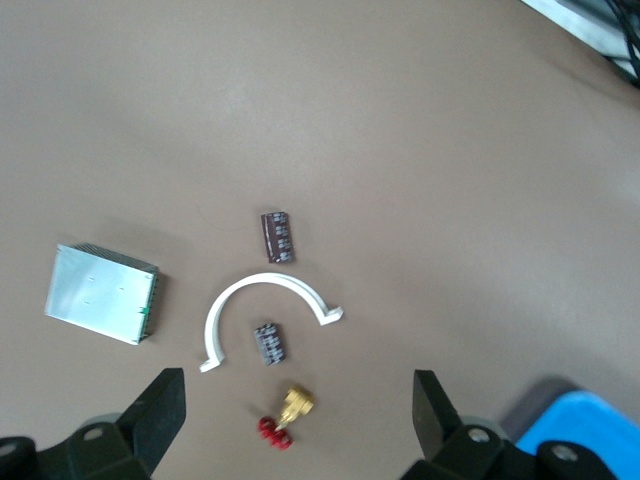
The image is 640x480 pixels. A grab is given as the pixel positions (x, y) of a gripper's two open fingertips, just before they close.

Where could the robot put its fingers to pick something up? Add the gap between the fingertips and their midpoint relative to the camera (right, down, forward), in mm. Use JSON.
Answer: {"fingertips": [[259, 239], [298, 233]], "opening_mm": 50, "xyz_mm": [-56, -10, 492]}

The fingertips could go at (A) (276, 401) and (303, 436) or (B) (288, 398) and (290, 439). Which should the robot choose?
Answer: A

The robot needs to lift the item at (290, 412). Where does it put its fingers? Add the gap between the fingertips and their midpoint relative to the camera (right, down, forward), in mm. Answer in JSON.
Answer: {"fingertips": [[275, 400], [301, 418]], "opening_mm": 44, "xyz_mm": [-46, 221, 516]}

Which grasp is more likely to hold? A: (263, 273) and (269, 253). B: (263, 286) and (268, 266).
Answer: B

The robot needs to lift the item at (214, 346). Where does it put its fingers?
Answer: [[242, 270], [251, 290]]

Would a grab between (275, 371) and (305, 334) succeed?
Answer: No

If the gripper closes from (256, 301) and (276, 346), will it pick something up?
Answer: No

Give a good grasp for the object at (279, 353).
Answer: [[256, 345], [289, 336]]

